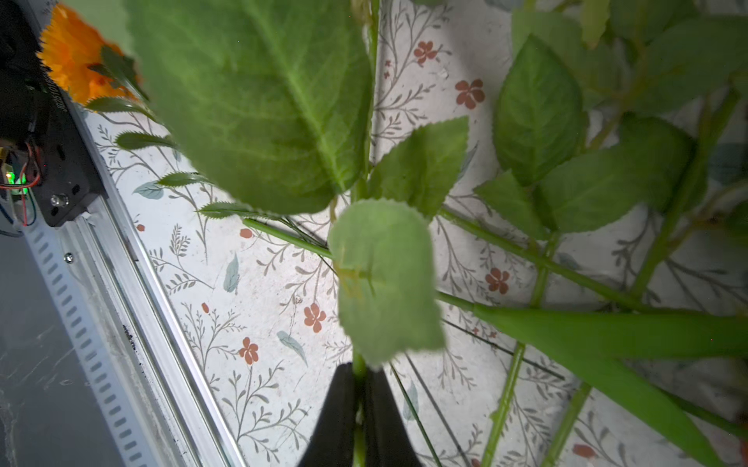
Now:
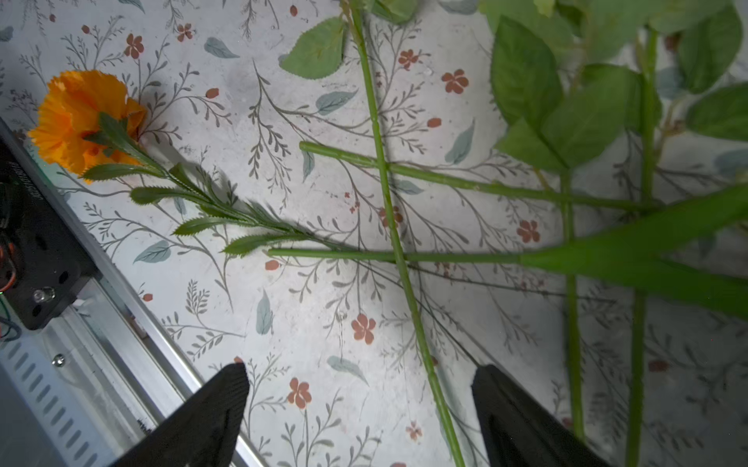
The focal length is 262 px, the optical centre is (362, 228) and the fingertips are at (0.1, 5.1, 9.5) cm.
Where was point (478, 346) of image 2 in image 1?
[414, 370]
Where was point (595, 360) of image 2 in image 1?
[521, 423]
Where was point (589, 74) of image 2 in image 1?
[629, 127]
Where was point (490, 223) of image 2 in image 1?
[460, 259]
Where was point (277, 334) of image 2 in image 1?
[240, 296]
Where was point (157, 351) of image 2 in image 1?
[143, 275]
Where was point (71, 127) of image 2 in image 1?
[70, 59]
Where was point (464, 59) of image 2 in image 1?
[488, 69]
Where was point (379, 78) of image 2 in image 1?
[388, 68]
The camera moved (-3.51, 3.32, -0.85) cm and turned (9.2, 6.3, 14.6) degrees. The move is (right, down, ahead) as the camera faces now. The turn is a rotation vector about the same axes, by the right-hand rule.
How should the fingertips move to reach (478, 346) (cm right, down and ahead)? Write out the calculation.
Same point in image 1: (414, 370)
Lens distortion: small
With the camera's turn undone = (414, 370) rotated by (-9.2, -6.3, -14.6) degrees = (431, 409)
Shift in y = 409 - 346 = 63 px
Pixels from centre = 409 - 228 = 181 px
Depth = (focal length * move down - pixels from centre * move ahead) / shift = (262 * 3.32 - 181 * (-0.85)) / 63 = (869.84 - (-153.85)) / 63 = 1023.69 / 63 = 16.2 cm
Right of the camera: about 7.2 cm
Down from the camera: about 6.8 cm
Offset = (right, down, depth) - fingertips = (7.2, 6.8, 16.2) - (0.1, 5.1, 9.5) = (7.1, 1.7, 6.7) cm
Between the fingers? no
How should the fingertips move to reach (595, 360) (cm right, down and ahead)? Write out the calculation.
Same point in image 1: (521, 423)
Lens distortion: small, but non-square pixels can throw off triangulation
Depth: about 16.0 cm
Right of the camera: about 14.3 cm
Down from the camera: about 7.5 cm
Offset = (right, down, depth) - fingertips = (14.3, 7.5, 16.0) - (0.1, 5.1, 9.5) = (14.2, 2.4, 6.5) cm
Between the fingers? no
